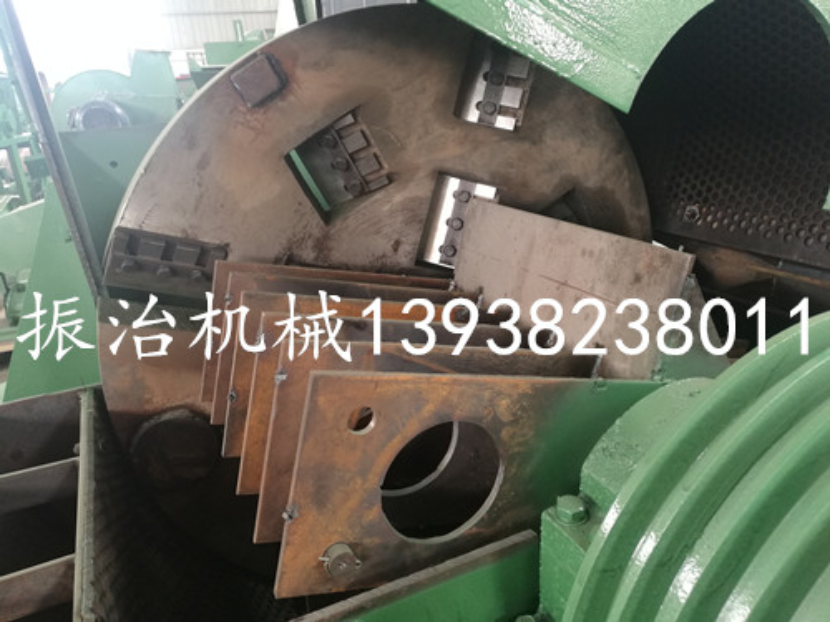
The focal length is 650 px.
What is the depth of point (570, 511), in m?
0.568
